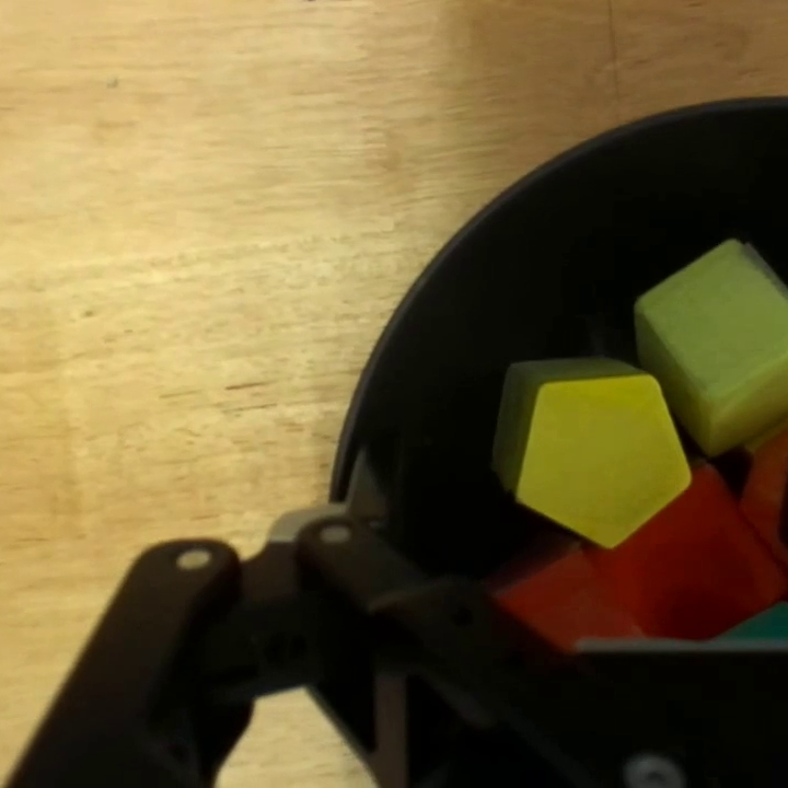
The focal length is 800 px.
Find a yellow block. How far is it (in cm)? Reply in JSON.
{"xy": [599, 453], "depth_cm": 17.1}
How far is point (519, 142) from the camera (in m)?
0.22
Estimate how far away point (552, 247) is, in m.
0.17
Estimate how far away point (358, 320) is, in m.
0.22
